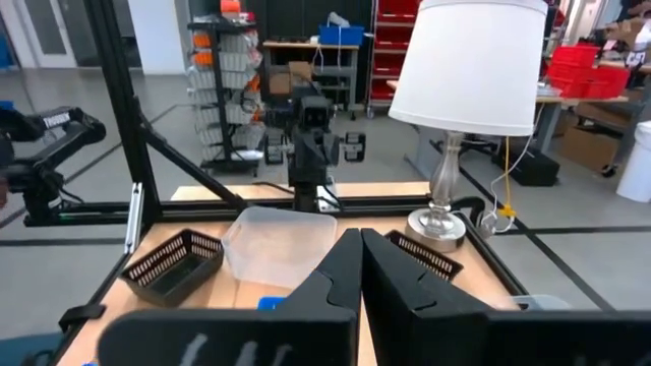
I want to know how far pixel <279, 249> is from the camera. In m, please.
About 0.681 metres.

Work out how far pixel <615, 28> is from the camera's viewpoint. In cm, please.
Approximately 286.5 centimetres.

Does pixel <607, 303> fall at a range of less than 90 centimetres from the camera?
No.

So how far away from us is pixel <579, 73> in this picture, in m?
About 2.339 metres.

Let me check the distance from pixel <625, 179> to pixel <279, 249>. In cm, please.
I'd say 321.2 centimetres.

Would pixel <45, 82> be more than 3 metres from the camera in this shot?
Yes.

